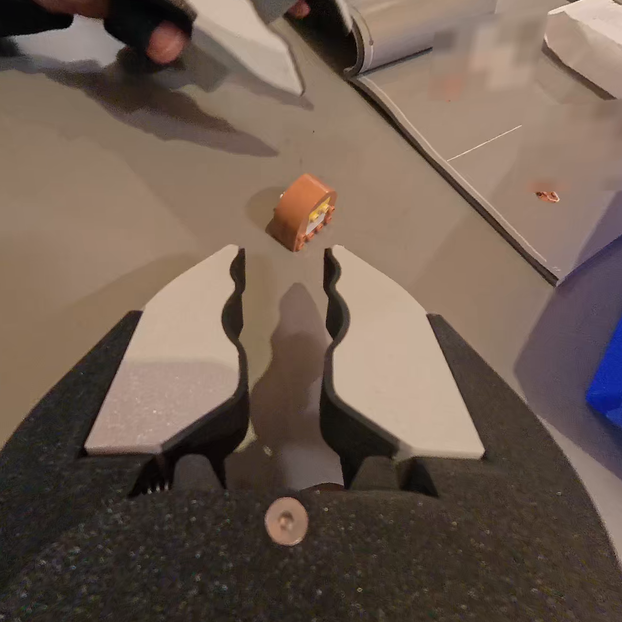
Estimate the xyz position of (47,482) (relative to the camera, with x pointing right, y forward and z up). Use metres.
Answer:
(-0.042, 0.057, -0.027)

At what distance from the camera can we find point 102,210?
0.588 ft

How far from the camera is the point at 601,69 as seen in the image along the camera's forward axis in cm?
26.5

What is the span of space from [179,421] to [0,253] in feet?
0.551

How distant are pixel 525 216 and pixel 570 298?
0.052m

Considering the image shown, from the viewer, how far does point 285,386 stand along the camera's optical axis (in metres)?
0.163

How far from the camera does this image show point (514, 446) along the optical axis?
6.9 centimetres

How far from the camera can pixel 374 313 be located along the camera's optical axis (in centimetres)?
9.6

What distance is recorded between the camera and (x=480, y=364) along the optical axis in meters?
0.085

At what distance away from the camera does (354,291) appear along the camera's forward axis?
0.337 ft

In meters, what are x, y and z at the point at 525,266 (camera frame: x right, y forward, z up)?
(0.119, 0.206, 0.027)

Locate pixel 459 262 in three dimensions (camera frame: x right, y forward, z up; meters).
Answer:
(0.081, 0.201, 0.029)

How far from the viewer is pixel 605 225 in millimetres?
223

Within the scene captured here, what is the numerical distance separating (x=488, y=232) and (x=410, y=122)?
90 millimetres

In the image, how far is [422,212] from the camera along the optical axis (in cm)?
21.0

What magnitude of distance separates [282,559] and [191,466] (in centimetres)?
2.1

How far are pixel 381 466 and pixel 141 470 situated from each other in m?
0.040

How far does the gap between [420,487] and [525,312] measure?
0.161 meters
